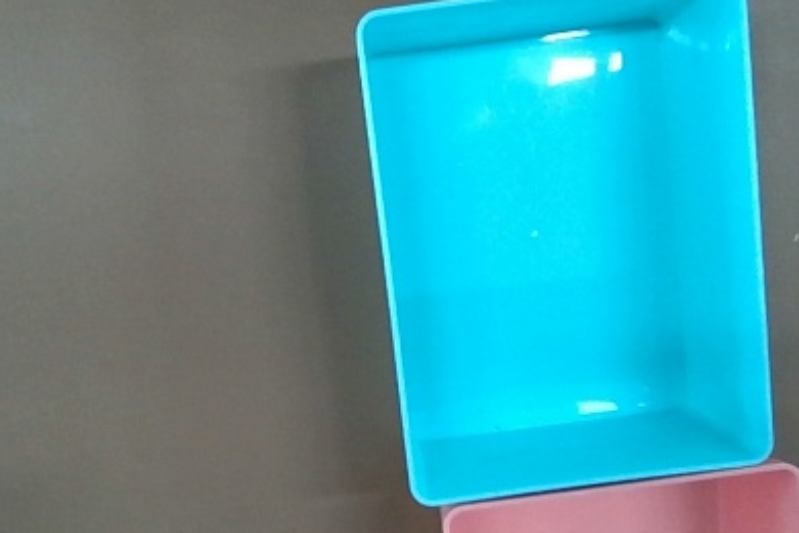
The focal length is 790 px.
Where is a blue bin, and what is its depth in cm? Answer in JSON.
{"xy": [562, 131], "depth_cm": 58.2}
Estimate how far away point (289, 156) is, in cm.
58.6
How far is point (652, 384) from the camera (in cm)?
60.4
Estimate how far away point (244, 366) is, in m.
0.606
